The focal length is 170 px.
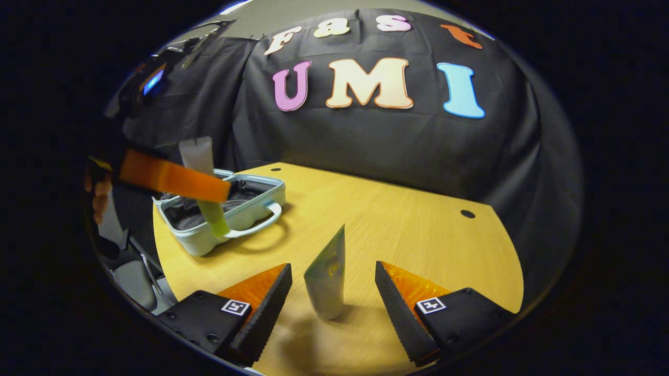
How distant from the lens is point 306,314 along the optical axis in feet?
0.554

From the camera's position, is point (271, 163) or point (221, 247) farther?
point (271, 163)

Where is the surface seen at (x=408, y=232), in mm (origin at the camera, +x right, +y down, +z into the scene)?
(180, 110, 370)

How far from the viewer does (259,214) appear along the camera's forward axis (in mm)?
357

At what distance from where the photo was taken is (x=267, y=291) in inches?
3.56

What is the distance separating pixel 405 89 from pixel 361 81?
0.191m

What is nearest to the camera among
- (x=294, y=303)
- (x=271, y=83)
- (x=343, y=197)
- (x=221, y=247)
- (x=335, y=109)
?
(x=294, y=303)

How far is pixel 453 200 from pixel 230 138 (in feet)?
4.254

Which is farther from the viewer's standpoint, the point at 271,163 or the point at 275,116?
the point at 271,163

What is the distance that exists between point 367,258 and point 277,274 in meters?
0.214

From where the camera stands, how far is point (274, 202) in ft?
1.274

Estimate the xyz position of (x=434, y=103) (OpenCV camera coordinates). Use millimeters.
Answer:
(383, -393, 471)

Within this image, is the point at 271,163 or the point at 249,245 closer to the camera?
the point at 249,245

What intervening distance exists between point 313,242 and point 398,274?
0.240 m

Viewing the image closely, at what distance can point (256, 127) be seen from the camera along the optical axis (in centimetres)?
89.1

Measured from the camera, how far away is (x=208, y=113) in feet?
2.291

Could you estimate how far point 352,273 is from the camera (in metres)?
0.252

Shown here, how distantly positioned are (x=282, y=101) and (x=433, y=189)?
0.889m

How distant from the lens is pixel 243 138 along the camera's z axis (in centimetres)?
92.0

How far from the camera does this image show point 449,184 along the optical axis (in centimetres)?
56.1

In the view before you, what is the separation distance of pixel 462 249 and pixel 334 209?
0.365 m

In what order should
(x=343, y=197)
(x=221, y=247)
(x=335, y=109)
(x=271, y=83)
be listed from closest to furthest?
(x=221, y=247), (x=343, y=197), (x=335, y=109), (x=271, y=83)

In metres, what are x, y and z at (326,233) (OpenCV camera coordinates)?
(-0.018, 0.103, 0.363)
